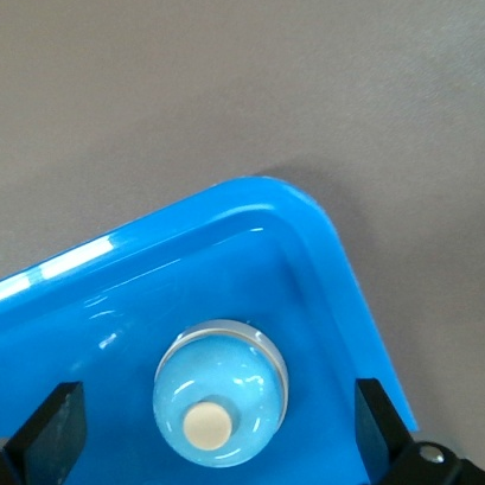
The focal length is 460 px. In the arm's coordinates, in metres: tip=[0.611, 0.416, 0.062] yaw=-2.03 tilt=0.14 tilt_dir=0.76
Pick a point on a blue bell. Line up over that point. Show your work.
Blue bell: at (222, 393)
Going straight down, the gripper lands at: (234, 353)
Error right in the picture ≈ -0.004 m
Error up in the picture ≈ -0.014 m
Picture right, in the arm's axes = (cos(yaw), sin(yaw)) = (cos(-2.03), sin(-2.03)) = (-0.443, -0.896)
Picture up, in the arm's axes = (-sin(yaw), cos(yaw)) = (0.896, -0.443)
Move = error right × picture right + error up × picture up = -0.004 × (-0.443, -0.896) + (-0.014) × (0.896, -0.443) = (-0.011, 0.010) m
Goal = tip + move = (0.611, 0.416) + (-0.011, 0.010) = (0.600, 0.426) m
Length of the move = √((-0.011)² + 0.010²) = 0.015 m
Lined up already (within 0.02 m)? 0.015 < 0.02, so yes
